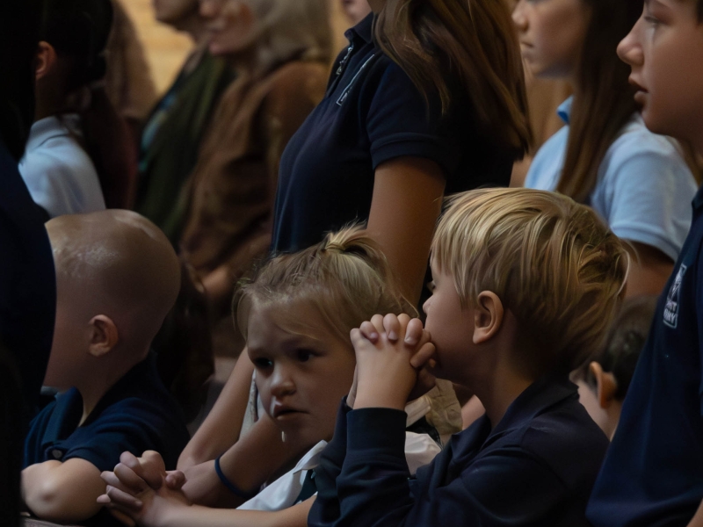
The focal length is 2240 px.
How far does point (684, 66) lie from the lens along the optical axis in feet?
8.78

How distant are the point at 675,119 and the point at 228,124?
5918mm

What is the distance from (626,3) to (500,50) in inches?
54.7

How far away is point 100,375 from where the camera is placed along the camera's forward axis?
450 cm

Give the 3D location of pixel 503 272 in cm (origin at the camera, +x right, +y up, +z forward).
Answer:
(21, -1, 305)

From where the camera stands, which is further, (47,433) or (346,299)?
(47,433)

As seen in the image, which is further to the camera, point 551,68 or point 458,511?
point 551,68

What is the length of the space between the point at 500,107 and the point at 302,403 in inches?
24.7

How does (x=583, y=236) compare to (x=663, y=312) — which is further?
(x=583, y=236)

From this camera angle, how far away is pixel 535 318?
120 inches

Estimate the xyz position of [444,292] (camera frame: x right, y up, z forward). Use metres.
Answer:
(0.13, -0.04, 3.17)

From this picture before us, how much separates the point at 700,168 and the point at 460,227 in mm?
2458

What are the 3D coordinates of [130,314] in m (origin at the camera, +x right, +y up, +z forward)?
(-0.45, -0.11, 4.59)

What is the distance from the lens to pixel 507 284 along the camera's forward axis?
3053 mm

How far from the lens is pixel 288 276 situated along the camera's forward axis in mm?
3748

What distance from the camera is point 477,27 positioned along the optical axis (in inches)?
151

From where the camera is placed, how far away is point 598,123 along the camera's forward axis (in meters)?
5.25

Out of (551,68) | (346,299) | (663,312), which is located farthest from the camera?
(551,68)

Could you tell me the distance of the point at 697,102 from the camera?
8.74 ft

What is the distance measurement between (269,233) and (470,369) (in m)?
5.07

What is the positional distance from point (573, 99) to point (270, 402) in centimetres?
205

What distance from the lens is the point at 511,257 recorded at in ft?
10.00

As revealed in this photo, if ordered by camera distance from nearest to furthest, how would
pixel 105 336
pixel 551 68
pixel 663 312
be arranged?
pixel 663 312, pixel 105 336, pixel 551 68
